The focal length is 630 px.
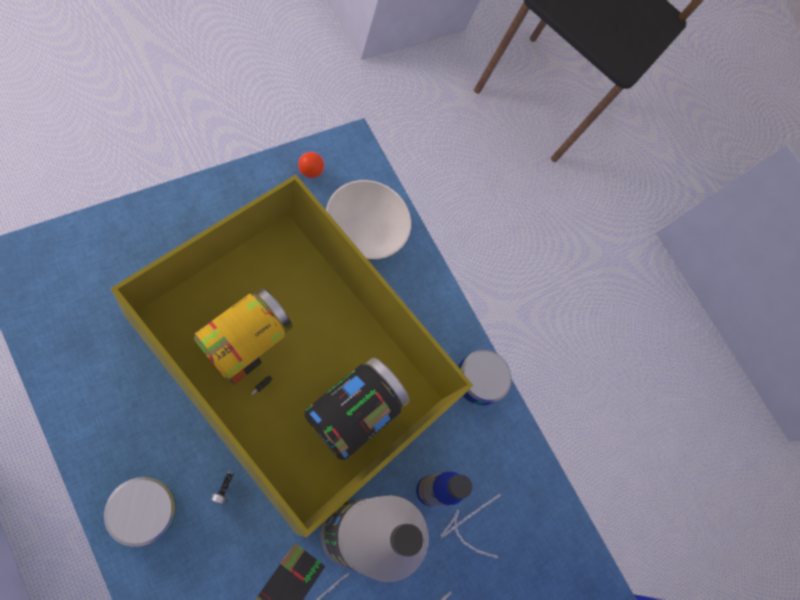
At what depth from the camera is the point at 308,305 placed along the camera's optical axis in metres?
0.986

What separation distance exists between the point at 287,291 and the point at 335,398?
0.789 feet

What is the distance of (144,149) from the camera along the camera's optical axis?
192.4 cm

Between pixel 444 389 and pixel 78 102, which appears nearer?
pixel 444 389

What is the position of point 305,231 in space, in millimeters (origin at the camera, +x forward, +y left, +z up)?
(1011, 152, 110)

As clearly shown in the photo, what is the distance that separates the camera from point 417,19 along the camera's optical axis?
217.7 cm

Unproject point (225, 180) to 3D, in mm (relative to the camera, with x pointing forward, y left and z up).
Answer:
(1022, 283, 194)

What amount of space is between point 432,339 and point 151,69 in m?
1.615

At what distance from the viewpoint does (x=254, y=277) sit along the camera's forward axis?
978 mm

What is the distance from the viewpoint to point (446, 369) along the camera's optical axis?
91.0 cm

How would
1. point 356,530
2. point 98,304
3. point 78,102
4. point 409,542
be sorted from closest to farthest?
1. point 409,542
2. point 356,530
3. point 98,304
4. point 78,102

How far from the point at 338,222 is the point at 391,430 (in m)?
0.348

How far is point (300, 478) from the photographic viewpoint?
0.900 m

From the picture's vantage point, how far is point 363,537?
658 mm

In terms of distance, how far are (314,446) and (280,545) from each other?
141 mm

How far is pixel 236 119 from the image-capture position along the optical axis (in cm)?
203.6

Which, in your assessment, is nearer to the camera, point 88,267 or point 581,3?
point 88,267
